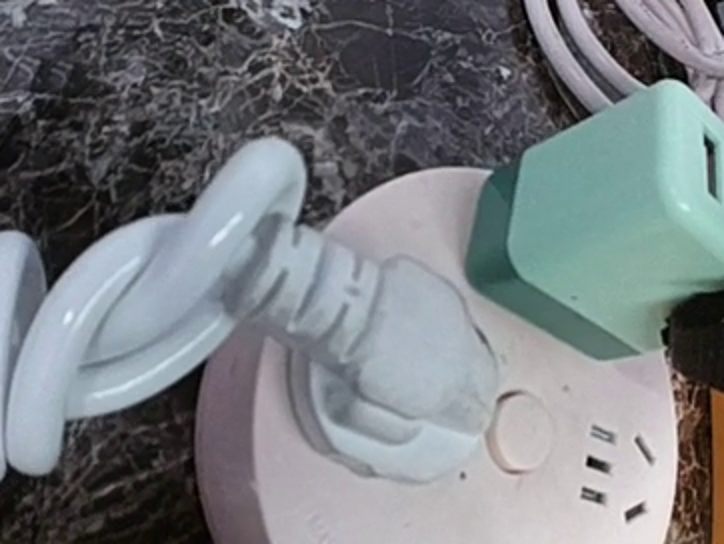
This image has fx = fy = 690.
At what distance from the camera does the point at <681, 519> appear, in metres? 0.179
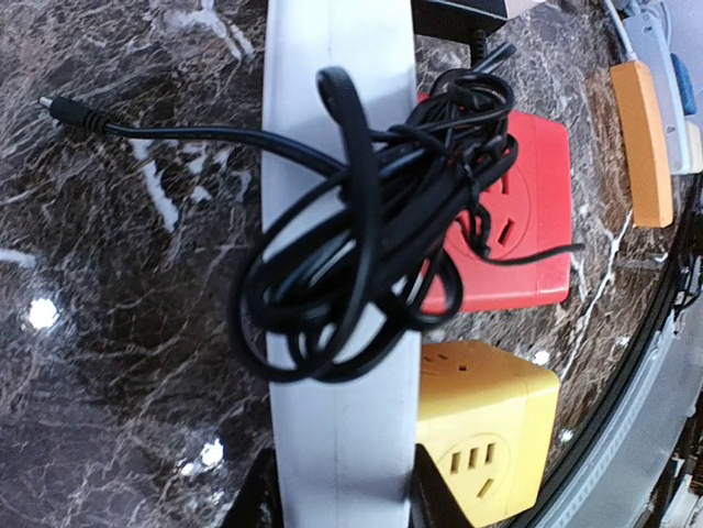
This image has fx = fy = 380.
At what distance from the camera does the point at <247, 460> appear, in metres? 0.140
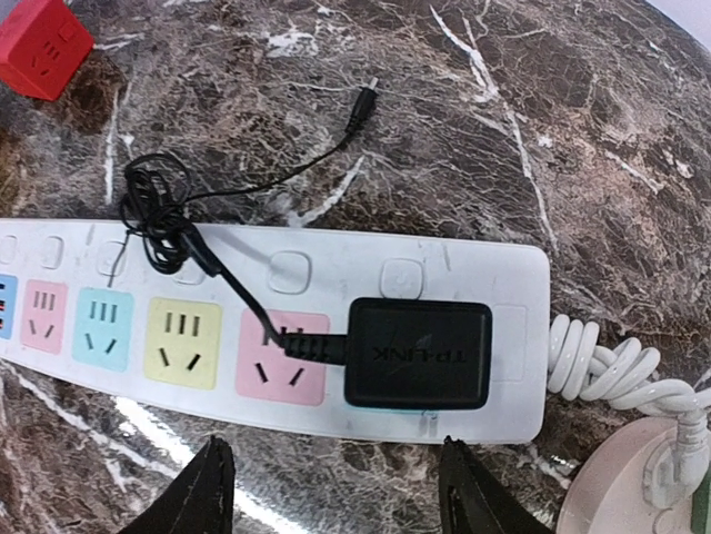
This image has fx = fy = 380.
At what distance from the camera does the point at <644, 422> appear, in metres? 0.144
